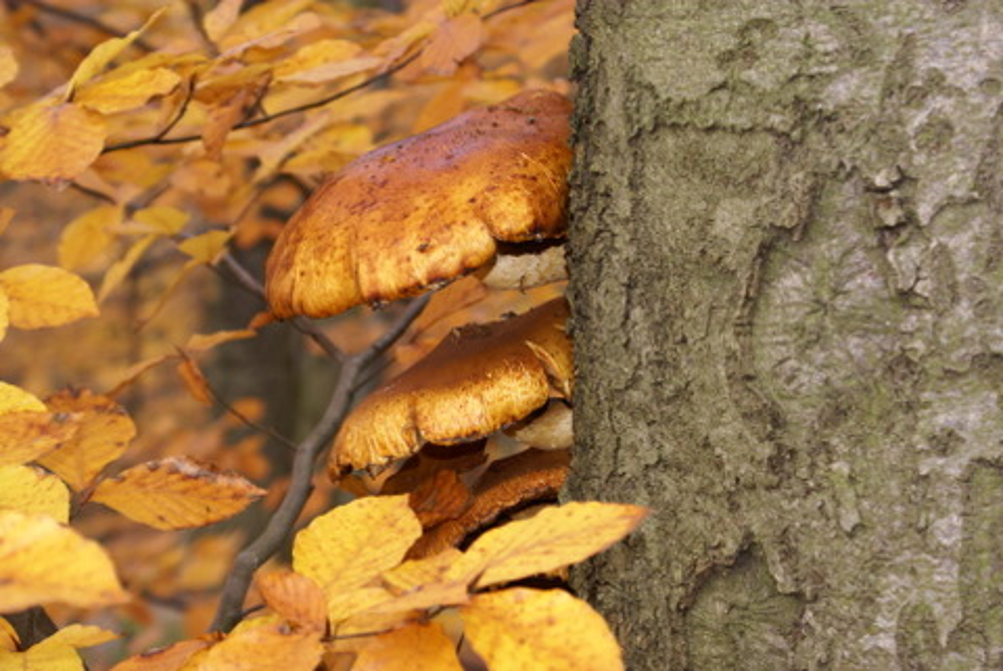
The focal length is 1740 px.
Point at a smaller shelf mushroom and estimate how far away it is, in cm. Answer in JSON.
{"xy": [462, 389], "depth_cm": 71.4}
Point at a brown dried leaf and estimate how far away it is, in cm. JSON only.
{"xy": [176, 494], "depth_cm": 67.9}
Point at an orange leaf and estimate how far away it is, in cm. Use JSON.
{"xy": [548, 540], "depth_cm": 51.9}
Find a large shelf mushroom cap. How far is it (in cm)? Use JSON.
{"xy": [427, 210], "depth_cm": 67.5}
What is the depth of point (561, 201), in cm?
68.9
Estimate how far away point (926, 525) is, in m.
0.575
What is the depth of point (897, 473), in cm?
57.8
